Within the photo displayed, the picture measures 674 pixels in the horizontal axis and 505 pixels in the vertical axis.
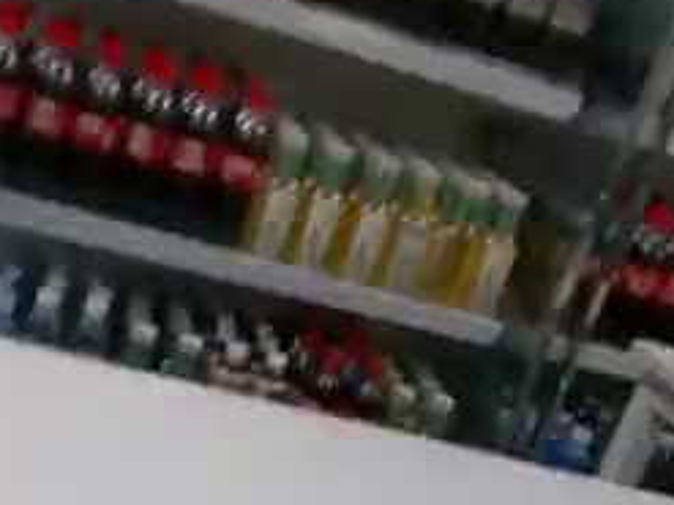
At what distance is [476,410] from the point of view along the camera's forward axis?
1.484 m

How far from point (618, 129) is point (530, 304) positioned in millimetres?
276

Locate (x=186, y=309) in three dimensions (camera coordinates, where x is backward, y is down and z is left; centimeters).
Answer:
(-146.3, 9.5, 24.9)

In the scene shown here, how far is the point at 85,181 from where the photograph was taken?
4.203 feet

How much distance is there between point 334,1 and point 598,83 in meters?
0.409

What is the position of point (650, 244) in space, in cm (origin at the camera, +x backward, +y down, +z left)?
(-153.0, -0.8, -49.4)

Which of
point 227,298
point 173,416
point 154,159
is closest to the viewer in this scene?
point 173,416

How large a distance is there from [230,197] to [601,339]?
2.045ft

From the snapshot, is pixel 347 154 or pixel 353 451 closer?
pixel 353 451

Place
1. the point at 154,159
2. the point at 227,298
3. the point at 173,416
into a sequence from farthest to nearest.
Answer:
the point at 227,298, the point at 154,159, the point at 173,416

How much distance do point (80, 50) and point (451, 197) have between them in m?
0.593

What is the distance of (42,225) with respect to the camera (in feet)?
4.015

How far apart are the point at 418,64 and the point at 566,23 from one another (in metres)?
0.259

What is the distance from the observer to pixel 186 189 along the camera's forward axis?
51.83 inches

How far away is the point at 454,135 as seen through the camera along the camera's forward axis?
1733mm

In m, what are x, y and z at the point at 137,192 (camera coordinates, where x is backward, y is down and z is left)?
(-1.301, -0.087, 0.292)

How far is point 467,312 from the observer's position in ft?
4.752

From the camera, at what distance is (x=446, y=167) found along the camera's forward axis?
149.0 cm

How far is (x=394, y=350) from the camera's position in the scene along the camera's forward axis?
5.239ft

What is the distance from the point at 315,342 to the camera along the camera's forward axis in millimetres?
1451

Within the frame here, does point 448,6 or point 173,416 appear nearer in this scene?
point 173,416

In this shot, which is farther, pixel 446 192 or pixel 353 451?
pixel 446 192

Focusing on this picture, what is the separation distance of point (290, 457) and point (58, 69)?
85.4cm
